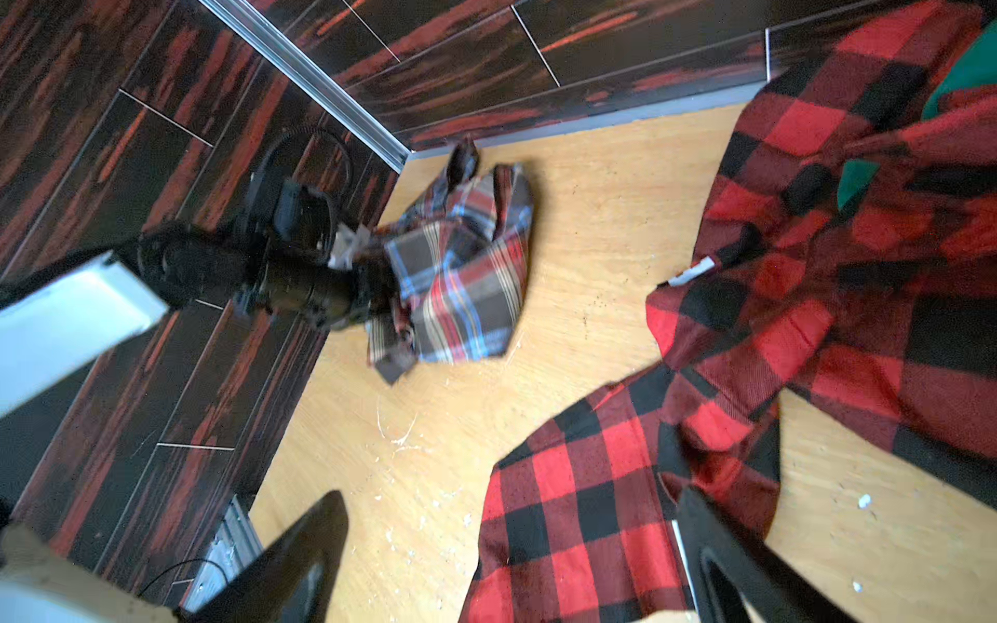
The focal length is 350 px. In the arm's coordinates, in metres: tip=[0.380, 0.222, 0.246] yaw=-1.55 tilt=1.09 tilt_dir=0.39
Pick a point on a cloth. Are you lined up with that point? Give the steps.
Cloth: pixel (455, 243)
Going straight down, the gripper lands at: (675, 508)
Gap right in the picture ≈ -0.180 m
Gap up in the picture ≈ 0.272 m
Picture right, in the arm's axes = (cos(yaw), sin(yaw)) = (cos(-1.55), sin(-1.55)) = (0.021, -1.000)
Picture up, in the arm's axes = (-sin(yaw), cos(yaw)) = (1.000, 0.021)
Move = gap right × picture right + gap up × picture up = -0.180 × (0.021, -1.000) + 0.272 × (1.000, 0.021) = (0.268, 0.186) m
New position = tip + move = (0.380, 0.222) + (0.268, 0.186) = (0.648, 0.408) m
Length of the move = √(0.268² + 0.186²) = 0.326 m
Lined up (within 0.02 m)? 0.326 ≥ 0.02, so no
